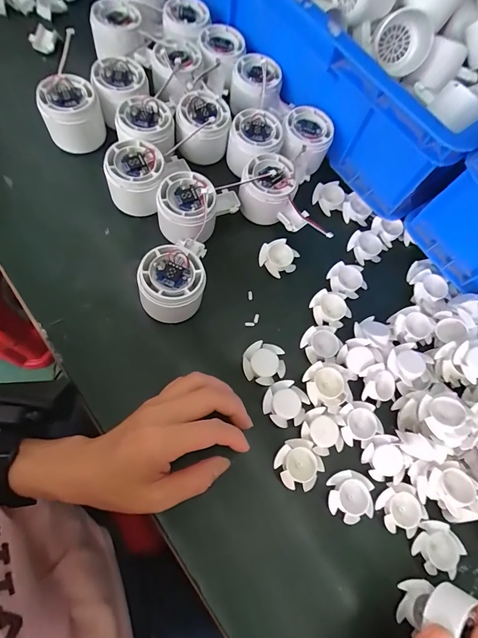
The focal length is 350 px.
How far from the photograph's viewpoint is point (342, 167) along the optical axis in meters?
0.419

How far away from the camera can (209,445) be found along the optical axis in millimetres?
253

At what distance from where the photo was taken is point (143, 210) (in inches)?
14.21

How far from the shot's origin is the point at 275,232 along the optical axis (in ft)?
1.261

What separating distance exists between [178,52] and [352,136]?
0.219m

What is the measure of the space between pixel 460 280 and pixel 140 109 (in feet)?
1.252

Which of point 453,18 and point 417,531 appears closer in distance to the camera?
point 417,531

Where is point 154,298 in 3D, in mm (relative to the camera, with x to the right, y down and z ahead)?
(-71, -18, 291)

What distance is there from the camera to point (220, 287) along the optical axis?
0.356 meters

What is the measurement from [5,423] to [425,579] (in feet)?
1.190

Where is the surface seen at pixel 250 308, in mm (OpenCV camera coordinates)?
(12, -11, 358)

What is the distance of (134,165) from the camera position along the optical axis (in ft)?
1.090

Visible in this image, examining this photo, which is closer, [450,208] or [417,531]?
[417,531]

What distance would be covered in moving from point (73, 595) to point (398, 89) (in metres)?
0.566

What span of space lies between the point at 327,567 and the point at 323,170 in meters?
0.422

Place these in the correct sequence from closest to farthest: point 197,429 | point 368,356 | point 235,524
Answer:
point 197,429
point 235,524
point 368,356

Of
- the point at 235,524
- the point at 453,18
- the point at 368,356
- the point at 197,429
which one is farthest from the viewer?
the point at 453,18

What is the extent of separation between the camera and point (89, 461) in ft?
0.819

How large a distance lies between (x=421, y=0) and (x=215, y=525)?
581 mm

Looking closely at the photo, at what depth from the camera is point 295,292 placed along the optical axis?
0.369 meters

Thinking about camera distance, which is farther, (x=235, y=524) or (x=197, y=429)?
(x=235, y=524)

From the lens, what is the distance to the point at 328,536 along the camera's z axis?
302mm

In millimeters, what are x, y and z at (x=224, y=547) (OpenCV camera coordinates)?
(-12, 193, 293)
